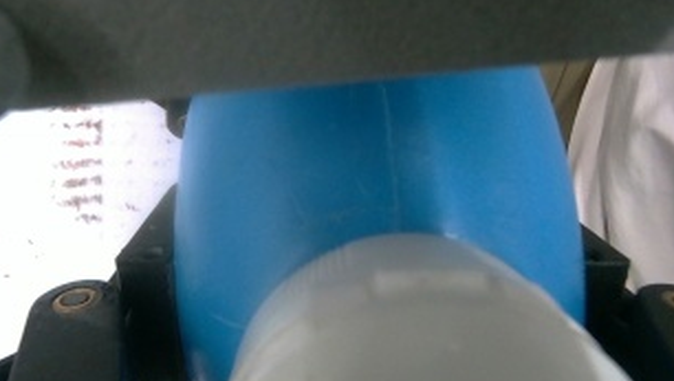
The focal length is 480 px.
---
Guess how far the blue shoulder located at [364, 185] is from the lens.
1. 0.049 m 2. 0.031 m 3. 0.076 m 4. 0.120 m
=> 3
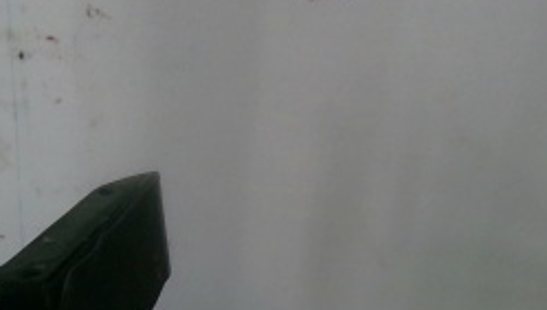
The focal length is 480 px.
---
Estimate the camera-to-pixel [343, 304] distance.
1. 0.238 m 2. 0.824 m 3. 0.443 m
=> 1
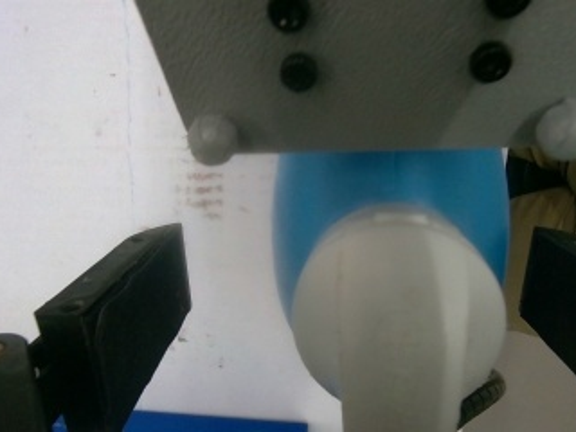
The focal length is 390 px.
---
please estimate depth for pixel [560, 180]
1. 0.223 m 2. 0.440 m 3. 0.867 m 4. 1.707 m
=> 2
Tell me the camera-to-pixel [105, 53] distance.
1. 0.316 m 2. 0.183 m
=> 1
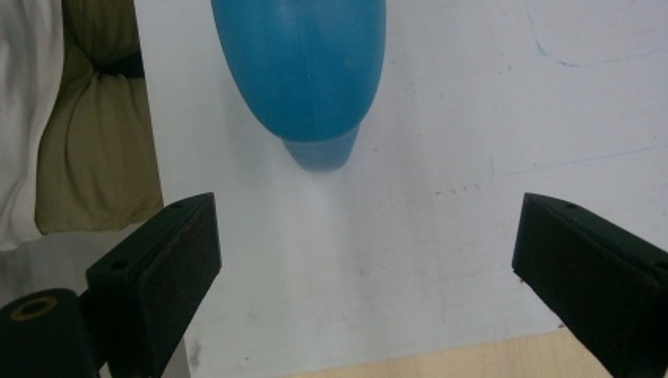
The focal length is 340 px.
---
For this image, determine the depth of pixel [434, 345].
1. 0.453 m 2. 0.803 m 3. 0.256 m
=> 3
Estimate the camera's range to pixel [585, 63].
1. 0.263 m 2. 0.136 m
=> 1
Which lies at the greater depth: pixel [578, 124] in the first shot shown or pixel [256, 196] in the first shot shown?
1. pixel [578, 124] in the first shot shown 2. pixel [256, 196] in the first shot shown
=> 1
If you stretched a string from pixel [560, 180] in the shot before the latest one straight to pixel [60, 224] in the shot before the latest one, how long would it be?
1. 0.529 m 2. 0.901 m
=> 1
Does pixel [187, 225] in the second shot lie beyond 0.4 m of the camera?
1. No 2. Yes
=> 1
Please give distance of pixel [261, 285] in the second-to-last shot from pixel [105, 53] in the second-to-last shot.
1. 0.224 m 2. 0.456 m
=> 1
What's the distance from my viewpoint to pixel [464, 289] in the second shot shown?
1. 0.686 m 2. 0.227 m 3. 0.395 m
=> 2
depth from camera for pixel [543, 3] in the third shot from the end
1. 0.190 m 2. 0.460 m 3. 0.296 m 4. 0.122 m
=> 1
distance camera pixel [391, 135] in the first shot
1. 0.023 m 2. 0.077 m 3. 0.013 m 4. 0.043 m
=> 2
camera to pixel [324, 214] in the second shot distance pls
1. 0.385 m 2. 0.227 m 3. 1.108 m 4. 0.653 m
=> 2
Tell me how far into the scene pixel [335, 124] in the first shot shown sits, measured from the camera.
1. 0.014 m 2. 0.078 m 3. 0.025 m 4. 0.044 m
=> 2
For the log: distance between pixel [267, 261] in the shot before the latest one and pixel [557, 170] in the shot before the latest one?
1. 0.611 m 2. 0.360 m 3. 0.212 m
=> 2
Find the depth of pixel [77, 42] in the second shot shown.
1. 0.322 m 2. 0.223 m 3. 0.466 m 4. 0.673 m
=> 2
